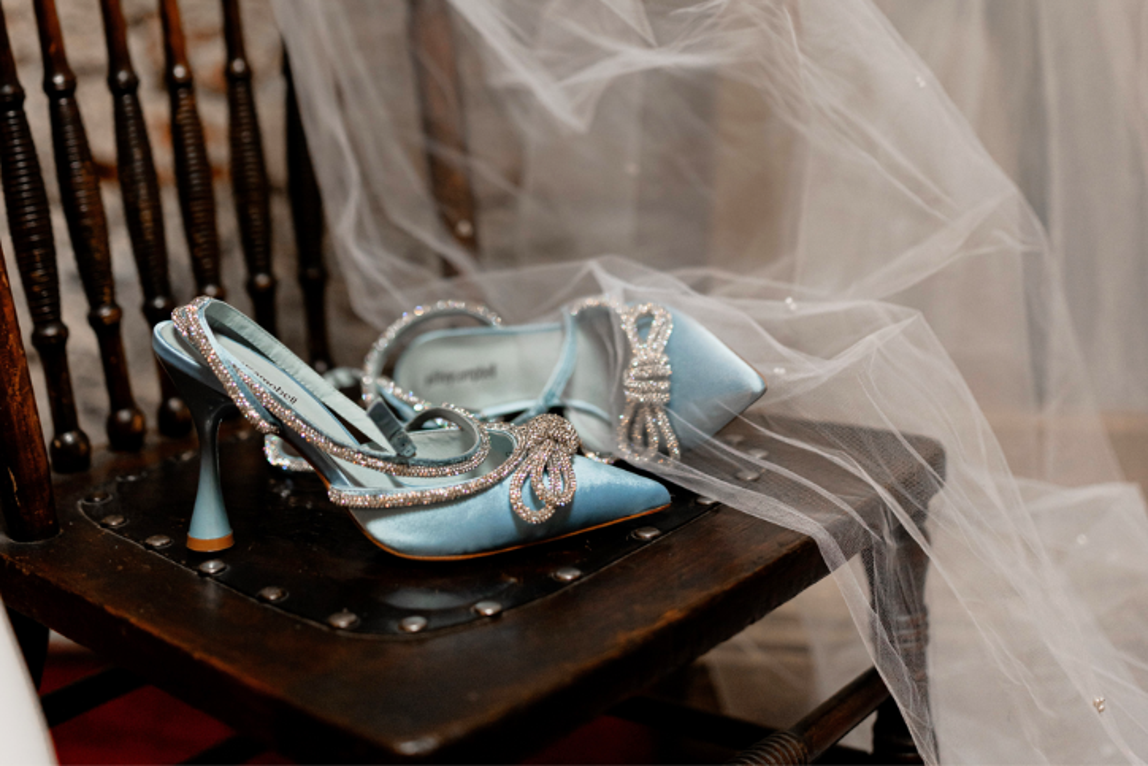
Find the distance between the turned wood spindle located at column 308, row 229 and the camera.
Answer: Roughly 74.9 cm.
